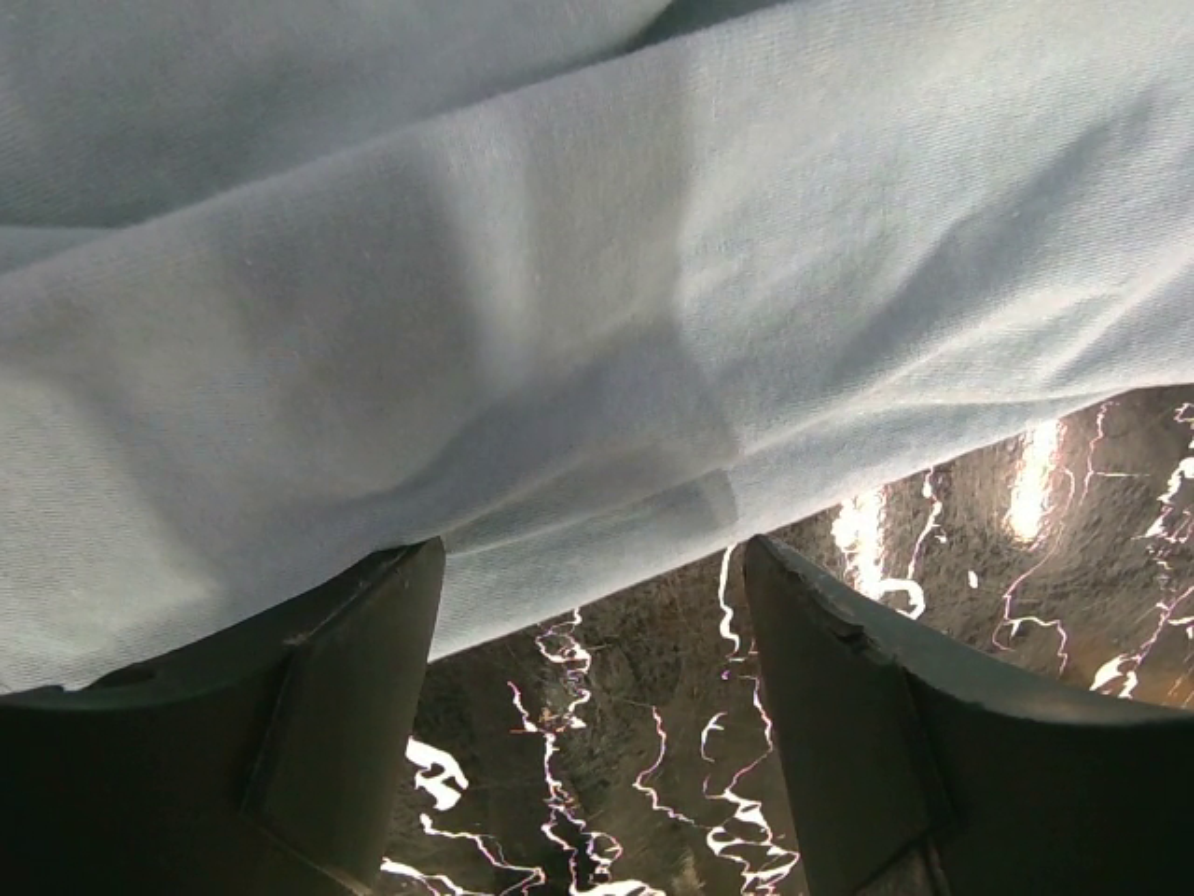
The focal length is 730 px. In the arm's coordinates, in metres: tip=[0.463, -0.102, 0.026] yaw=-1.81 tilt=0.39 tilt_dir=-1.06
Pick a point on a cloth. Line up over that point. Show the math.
Cloth: at (569, 290)
Spot straight below the gripper: (581, 528)
Gap right in the image ≈ -0.003 m
Gap up in the image ≈ 0.055 m
Image right, in the arm's axes = (cos(yaw), sin(yaw)) = (cos(-1.81), sin(-1.81)) = (-0.237, -0.972)
Image up, in the arm's axes = (-sin(yaw), cos(yaw)) = (0.972, -0.237)
Move = gap right × image right + gap up × image up = -0.003 × (-0.237, -0.972) + 0.055 × (0.972, -0.237) = (0.054, -0.010) m
New position = tip + move = (0.463, -0.102) + (0.054, -0.010) = (0.517, -0.112) m
Length of the move = √(0.054² + (-0.010)²) = 0.055 m
Lined up to begin with (within 0.02 m)? 0.055 ≥ 0.02, so no
